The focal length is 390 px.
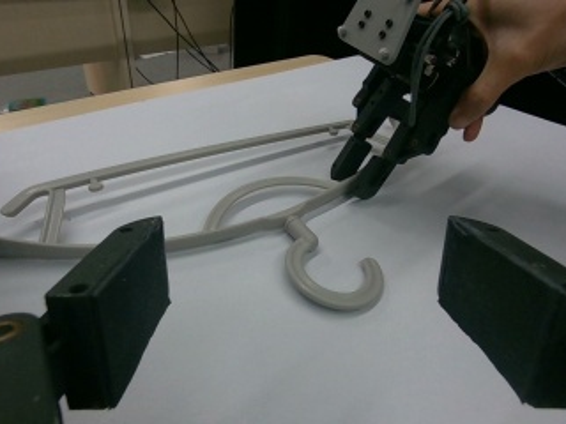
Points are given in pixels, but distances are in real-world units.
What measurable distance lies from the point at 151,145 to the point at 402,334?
0.926 ft

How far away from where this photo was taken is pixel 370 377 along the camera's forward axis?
202 millimetres

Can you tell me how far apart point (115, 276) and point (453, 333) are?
0.21 metres

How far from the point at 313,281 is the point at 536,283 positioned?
174mm

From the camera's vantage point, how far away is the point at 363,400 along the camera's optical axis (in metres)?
0.19

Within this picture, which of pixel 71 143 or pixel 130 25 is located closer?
pixel 71 143

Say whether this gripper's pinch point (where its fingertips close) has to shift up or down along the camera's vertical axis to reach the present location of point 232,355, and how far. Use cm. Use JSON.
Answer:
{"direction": "down", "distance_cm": 6.9}

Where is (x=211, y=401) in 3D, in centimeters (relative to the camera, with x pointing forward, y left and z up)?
(18.3, 3.5, -9.2)

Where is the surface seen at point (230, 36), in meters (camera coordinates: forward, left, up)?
(1.846, 0.253, 0.852)

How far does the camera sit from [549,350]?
0.231ft

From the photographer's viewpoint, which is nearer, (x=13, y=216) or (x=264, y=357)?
(x=264, y=357)

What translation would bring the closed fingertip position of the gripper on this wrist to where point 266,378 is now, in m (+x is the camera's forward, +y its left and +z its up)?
(0.082, 0.016, -0.078)

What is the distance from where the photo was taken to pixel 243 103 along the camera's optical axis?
471mm

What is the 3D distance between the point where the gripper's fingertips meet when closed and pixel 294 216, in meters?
0.17

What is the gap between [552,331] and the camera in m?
0.07

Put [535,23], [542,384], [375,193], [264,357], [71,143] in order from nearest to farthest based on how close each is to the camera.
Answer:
1. [542,384]
2. [264,357]
3. [535,23]
4. [375,193]
5. [71,143]

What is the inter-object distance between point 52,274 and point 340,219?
8.07 inches

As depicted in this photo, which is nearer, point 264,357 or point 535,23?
point 264,357

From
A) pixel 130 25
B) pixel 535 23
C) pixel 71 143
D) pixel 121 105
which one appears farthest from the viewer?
pixel 130 25

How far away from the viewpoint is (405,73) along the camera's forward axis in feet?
0.88

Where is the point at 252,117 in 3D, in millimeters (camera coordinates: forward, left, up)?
(443, 36, 109)

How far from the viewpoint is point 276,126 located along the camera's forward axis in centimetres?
42.8

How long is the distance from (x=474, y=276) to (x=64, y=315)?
0.279 ft

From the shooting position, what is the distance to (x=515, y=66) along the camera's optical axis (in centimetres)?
25.9

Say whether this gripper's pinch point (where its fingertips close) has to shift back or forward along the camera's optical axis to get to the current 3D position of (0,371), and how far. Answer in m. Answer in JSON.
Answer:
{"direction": "back", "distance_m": 0.062}

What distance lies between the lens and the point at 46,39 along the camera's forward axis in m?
1.42

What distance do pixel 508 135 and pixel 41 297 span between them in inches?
19.19
